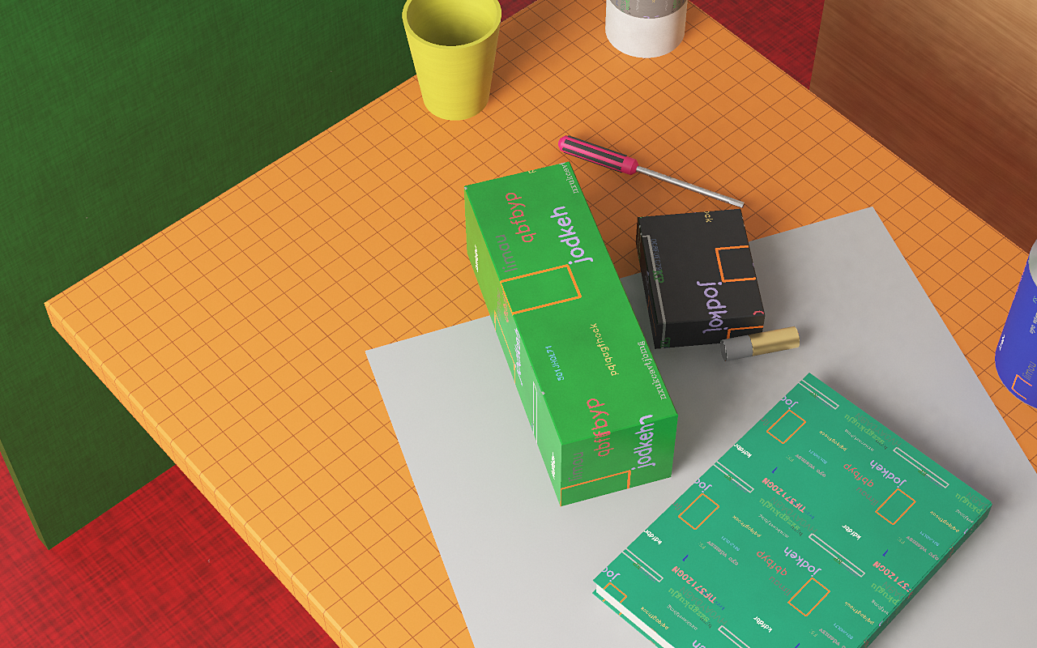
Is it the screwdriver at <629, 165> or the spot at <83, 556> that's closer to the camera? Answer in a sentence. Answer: From the camera's viewpoint, the closer of the screwdriver at <629, 165> and the spot at <83, 556> is the screwdriver at <629, 165>.
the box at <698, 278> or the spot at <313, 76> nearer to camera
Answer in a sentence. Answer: Out of the box at <698, 278> and the spot at <313, 76>, closest to the camera is the box at <698, 278>.
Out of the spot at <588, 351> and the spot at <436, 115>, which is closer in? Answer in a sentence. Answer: Of the spot at <588, 351> and the spot at <436, 115>, the lower depth value goes to the spot at <588, 351>.
